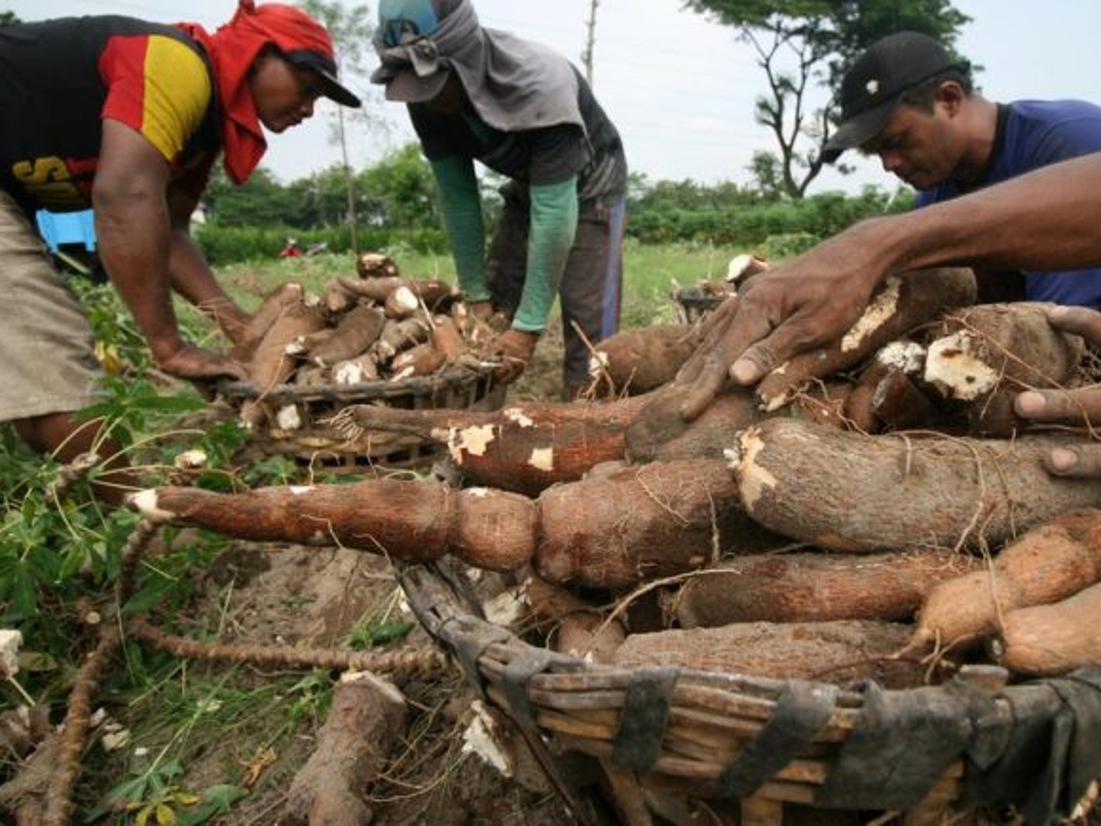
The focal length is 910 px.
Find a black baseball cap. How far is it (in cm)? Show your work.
Position in the image: (885, 86)
Edges: (821, 156), (934, 38)
Apparent size = sqrt((934 - 821)^2 + (156 - 38)^2) = 163 px
Actual size: about 28.4 cm
Depth = focal length * actual size / apparent size = 910 * 28.4 / 163 = 158.6 cm
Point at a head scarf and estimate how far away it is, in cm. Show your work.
Position in the image: (242, 59)
Edges: (226, 171), (276, 4)
Apparent size = sqrt((276 - 226)^2 + (171 - 4)^2) = 174 px
Actual size: about 32.3 cm
Depth = focal length * actual size / apparent size = 910 * 32.3 / 174 = 168.9 cm
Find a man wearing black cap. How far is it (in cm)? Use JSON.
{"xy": [1014, 143], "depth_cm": 156.0}
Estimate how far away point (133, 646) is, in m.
1.297
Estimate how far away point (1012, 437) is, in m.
1.001
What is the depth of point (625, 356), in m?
1.296
